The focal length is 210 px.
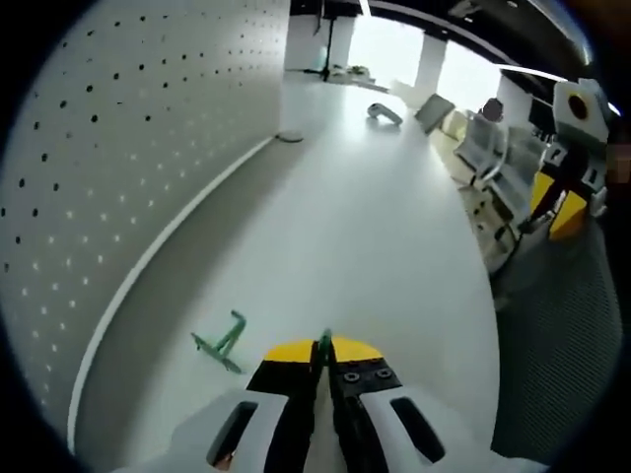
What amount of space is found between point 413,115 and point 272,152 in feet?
2.85

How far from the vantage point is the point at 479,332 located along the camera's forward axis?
15.4cm

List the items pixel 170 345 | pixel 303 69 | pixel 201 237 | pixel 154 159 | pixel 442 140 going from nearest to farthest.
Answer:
pixel 170 345 → pixel 154 159 → pixel 201 237 → pixel 303 69 → pixel 442 140

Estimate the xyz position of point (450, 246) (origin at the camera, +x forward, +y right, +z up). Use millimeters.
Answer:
(230, 168, -7)

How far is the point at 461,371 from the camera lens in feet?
0.42

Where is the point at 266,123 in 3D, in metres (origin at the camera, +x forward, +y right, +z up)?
(0.338, -0.096, 0.218)

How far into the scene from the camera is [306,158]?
0.33m

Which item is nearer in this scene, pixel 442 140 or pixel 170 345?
pixel 170 345

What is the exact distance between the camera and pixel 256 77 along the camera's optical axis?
240 mm

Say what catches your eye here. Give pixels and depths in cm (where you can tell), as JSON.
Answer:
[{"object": "thin green hook", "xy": [324, 342]}, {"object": "floor", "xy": [563, 334]}, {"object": "white table", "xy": [375, 227], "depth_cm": 23.5}]

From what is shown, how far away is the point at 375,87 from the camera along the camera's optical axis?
2405 millimetres

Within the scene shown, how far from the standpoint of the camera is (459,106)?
137.76 inches

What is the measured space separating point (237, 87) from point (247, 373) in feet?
1.06

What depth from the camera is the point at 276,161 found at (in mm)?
315

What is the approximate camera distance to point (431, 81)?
347.9 cm

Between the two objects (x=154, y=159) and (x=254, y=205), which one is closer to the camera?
(x=154, y=159)

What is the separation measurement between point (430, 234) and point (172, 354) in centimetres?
30.2

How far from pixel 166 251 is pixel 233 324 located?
11.3 centimetres
